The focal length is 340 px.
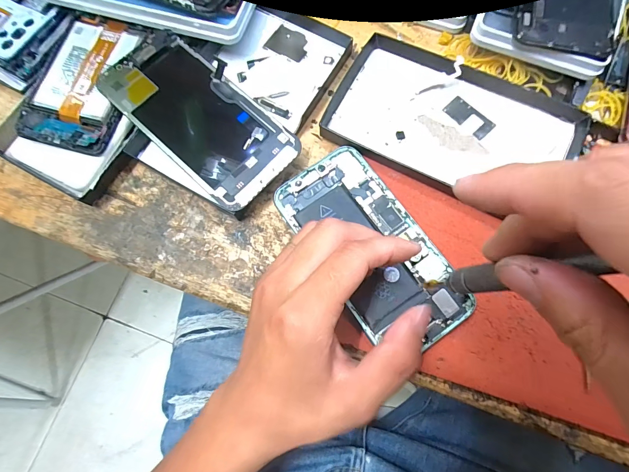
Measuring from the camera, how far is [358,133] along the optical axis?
0.870ft

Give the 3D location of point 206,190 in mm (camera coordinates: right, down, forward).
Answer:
(-76, -32, 240)

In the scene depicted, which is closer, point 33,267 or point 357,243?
point 357,243

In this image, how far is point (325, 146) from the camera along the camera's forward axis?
271mm

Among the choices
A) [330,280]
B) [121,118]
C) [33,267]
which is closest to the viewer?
[330,280]

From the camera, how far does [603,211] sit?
0.248 feet

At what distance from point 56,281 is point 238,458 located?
0.766 metres

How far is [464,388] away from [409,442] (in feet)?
0.586

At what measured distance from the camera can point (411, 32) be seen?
29.4 cm

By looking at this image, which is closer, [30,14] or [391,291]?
[391,291]

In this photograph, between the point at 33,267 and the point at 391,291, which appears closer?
the point at 391,291

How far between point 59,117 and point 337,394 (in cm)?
27.3

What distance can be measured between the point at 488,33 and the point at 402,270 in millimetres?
193

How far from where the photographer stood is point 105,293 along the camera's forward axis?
0.930 meters

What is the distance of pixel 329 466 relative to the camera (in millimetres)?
338

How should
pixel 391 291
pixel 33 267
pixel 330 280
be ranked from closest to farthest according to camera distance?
1. pixel 330 280
2. pixel 391 291
3. pixel 33 267

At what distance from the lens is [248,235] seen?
0.254m

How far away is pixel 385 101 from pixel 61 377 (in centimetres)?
105.7

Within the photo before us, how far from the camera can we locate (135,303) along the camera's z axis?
94.6 centimetres

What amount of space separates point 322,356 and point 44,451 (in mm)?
1052

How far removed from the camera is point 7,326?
0.923 meters

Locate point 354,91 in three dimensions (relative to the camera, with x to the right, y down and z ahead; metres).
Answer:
(0.032, -0.118, 0.276)

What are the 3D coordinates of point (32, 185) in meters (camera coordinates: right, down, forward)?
(-0.215, -0.039, 0.259)
